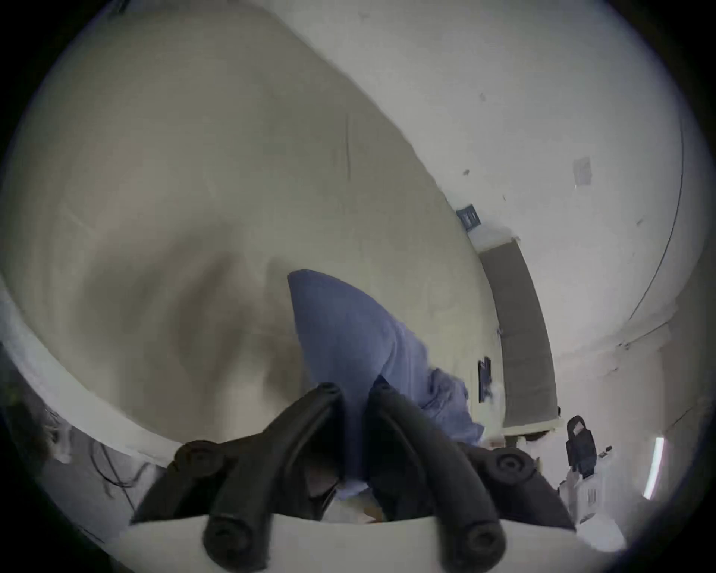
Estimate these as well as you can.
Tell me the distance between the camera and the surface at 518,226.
Around 1.166 metres
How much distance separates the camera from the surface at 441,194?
Around 1.010 metres
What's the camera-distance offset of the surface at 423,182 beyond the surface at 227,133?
Around 0.581 metres
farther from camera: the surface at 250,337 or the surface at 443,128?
The surface at 443,128
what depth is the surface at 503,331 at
Around 0.951 metres
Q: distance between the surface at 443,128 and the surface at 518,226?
Around 0.866 metres
